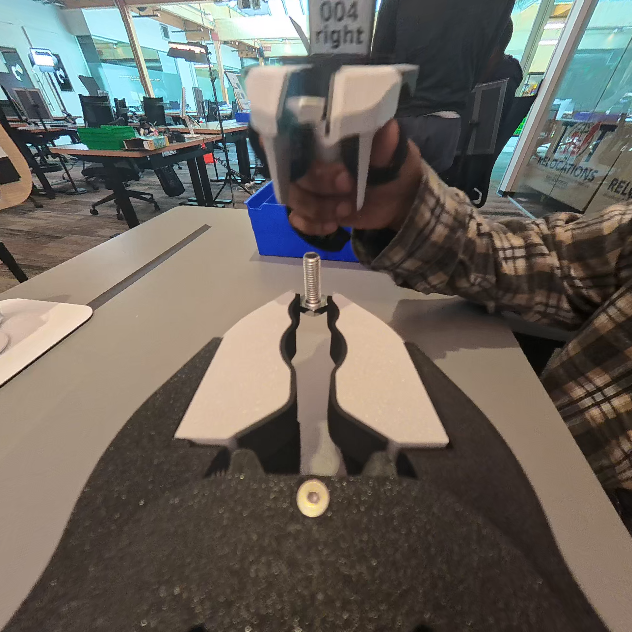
is point (x=222, y=213) more distant from the lens than point (x=15, y=95) no
From where this photo was taken, how far away is point (x=4, y=47) in centimeters? 445.6 cm
Depth order question: does point (x=434, y=98) come after point (x=167, y=299) going away from the camera? yes
depth from camera for point (x=137, y=342)
Measure in centimeters. 33.3 cm
